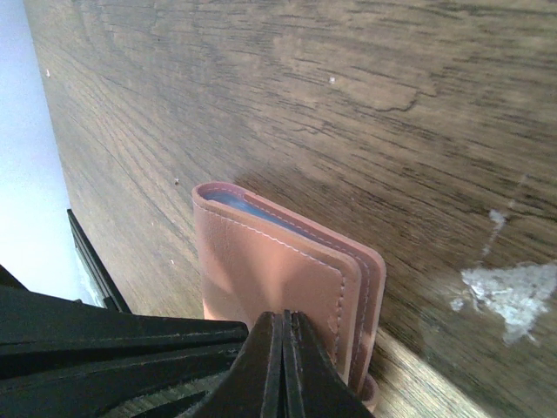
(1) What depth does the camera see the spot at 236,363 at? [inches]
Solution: 2.5 in.
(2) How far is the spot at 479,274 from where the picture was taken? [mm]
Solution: 68 mm.
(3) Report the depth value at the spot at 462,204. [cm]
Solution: Approximately 6.7 cm.
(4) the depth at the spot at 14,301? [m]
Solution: Roughly 0.086 m.
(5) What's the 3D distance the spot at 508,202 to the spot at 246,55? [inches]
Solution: Roughly 3.3 in.
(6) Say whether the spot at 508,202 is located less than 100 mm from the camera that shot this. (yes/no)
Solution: Yes.
